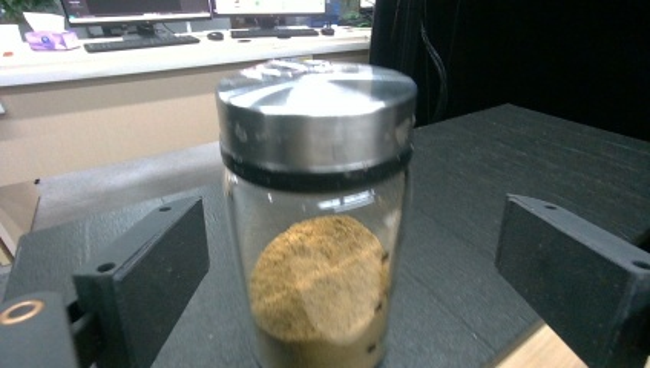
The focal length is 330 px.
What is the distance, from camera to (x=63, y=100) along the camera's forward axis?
1322 millimetres

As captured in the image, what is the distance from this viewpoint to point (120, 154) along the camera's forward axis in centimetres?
146.6

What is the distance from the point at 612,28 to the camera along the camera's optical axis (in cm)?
81.1

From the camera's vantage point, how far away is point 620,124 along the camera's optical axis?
0.840 metres

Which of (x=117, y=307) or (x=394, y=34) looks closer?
(x=117, y=307)

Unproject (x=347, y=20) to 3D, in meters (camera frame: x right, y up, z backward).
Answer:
(0.153, 1.050, -2.132)

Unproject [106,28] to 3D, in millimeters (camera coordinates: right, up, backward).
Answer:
(-1173, 840, -1779)

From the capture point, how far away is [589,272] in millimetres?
69

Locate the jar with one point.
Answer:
[316,207]

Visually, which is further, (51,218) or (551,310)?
(51,218)

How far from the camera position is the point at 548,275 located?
0.261 feet

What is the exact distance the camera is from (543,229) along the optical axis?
81mm

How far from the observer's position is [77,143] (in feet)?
4.558

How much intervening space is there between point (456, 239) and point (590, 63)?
95.9cm

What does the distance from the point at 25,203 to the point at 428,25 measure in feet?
6.332

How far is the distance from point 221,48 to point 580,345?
1.790 m

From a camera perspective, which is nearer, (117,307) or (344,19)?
(117,307)

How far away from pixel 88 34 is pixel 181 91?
2.515 ft
